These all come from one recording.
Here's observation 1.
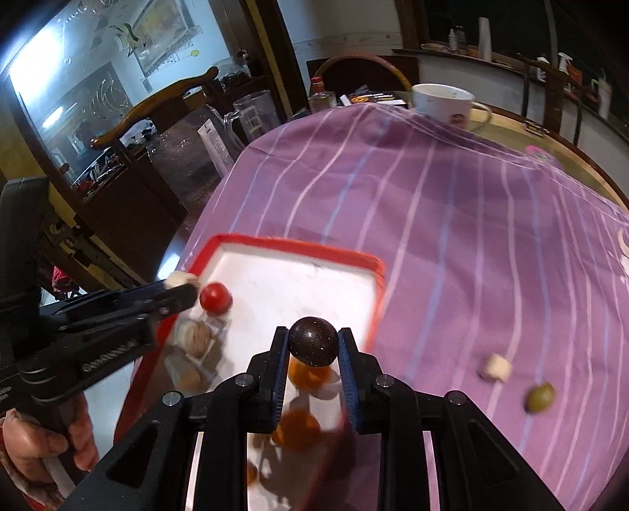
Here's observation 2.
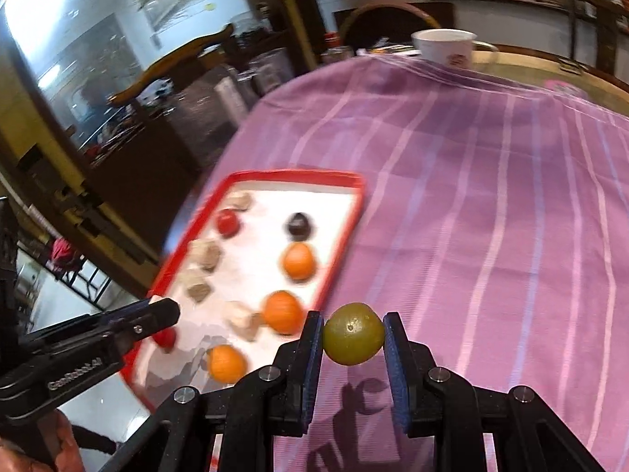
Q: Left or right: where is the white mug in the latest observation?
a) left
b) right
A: b
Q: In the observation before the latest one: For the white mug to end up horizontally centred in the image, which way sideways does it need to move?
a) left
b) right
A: a
